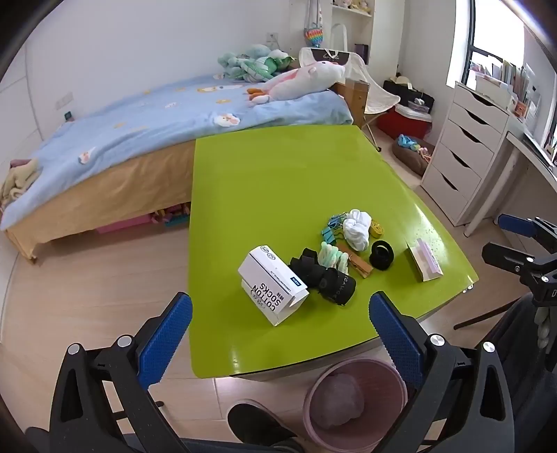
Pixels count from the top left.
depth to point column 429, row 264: 26 cm
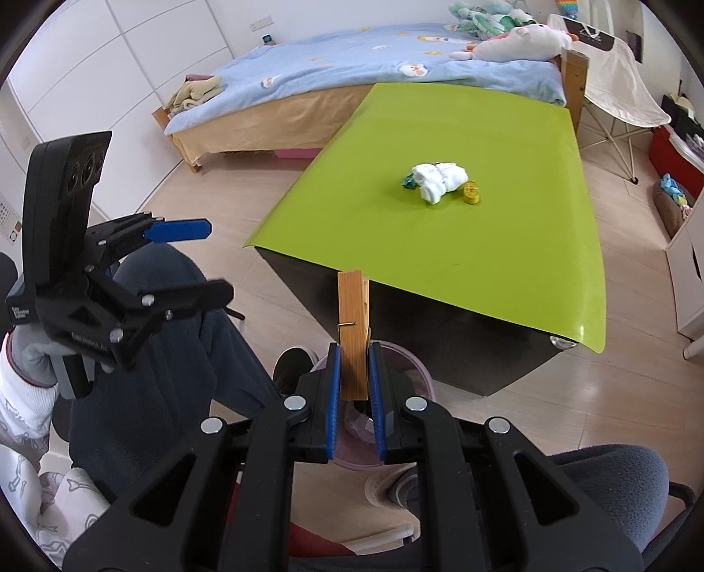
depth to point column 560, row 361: 49 cm
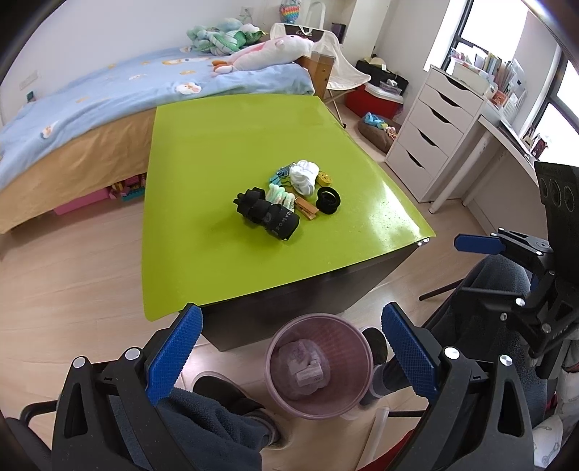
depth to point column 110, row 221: 66 cm
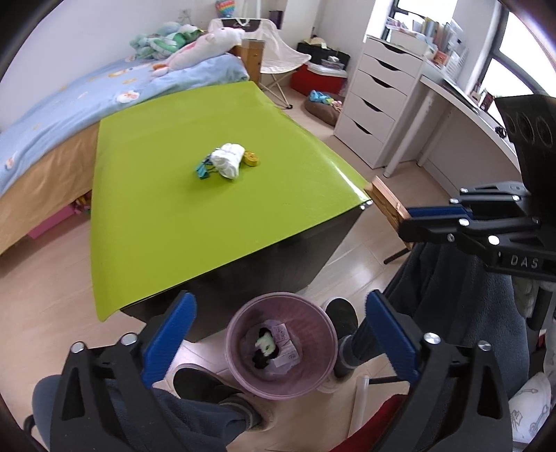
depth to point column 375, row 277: 70 cm
